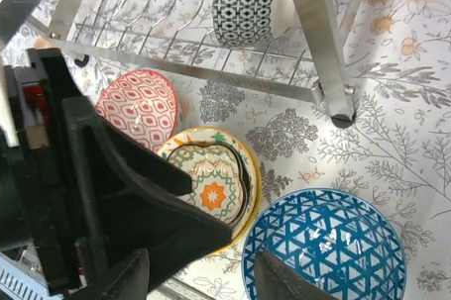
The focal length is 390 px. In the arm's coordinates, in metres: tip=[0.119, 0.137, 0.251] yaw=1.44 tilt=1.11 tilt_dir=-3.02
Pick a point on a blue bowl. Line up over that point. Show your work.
Blue bowl: pixel (324, 233)
Where the gripper would land: (310, 252)
Gap right in the image ≈ 0.013 m
Gap up in the image ≈ 0.015 m
Image right, in the arm's axes = (cos(yaw), sin(yaw)) = (cos(1.44), sin(1.44)) = (0.130, 0.991)
Image up, in the arm's axes = (-sin(yaw), cos(yaw)) = (-0.991, 0.130)
Move = gap right · image right + gap up · image up = 0.013 · (0.130, 0.991) + 0.015 · (-0.991, 0.130) = (-0.013, 0.015) m
New position = tip + move = (0.119, 0.137) + (-0.013, 0.015) = (0.106, 0.152) m
Length of the move = √((-0.013)² + 0.015²) = 0.01985 m
Lined up already (within 0.02 m)? 0.01985 < 0.02, so yes
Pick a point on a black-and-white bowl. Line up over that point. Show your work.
Black-and-white bowl: pixel (254, 8)
Where the gripper would land: (310, 252)
Gap right in the image ≈ -0.023 m
Gap up in the image ≈ 0.198 m
Image right, in the arm's axes = (cos(yaw), sin(yaw)) = (cos(1.44), sin(1.44)) = (0.130, 0.991)
Image up, in the arm's axes = (-sin(yaw), cos(yaw)) = (-0.991, 0.130)
Move = gap right · image right + gap up · image up = -0.023 · (0.130, 0.991) + 0.198 · (-0.991, 0.130) = (-0.199, 0.003) m
New position = tip + move = (0.119, 0.137) + (-0.199, 0.003) = (-0.080, 0.140) m
Length of the move = √((-0.199)² + 0.003²) = 0.199 m
Lined up already (within 0.02 m)? 0.199 ≥ 0.02, so no
